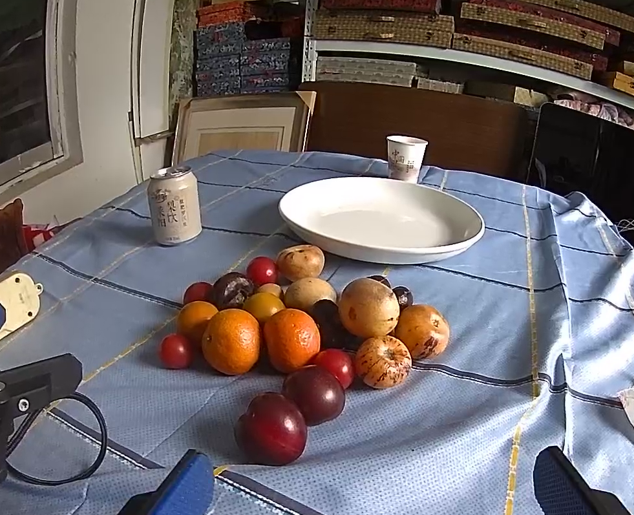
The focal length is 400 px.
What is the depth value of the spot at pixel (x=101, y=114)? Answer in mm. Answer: 1393
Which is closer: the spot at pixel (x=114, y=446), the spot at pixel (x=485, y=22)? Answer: spot at pixel (x=114, y=446)
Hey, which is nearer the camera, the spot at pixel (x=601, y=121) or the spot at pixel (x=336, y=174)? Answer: spot at pixel (x=336, y=174)
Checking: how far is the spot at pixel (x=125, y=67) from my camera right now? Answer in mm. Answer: 1419
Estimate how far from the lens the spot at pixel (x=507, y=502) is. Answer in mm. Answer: 175
